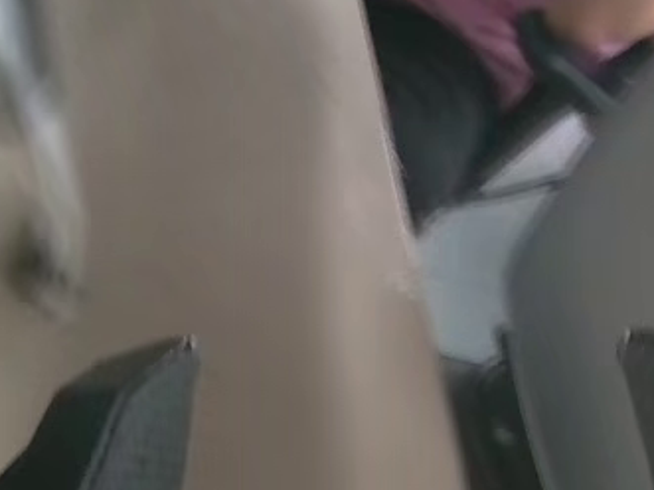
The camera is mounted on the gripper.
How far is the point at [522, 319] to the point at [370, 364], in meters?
Somewhere around 0.058 m.
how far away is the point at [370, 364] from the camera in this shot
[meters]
0.279 m.
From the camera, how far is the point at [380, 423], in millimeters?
The camera is 268 mm from the point at [380, 423].
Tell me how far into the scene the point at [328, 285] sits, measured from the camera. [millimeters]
I'd say 289 mm.
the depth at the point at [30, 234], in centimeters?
22.3 cm, roughly.
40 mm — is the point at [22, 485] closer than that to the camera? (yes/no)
No
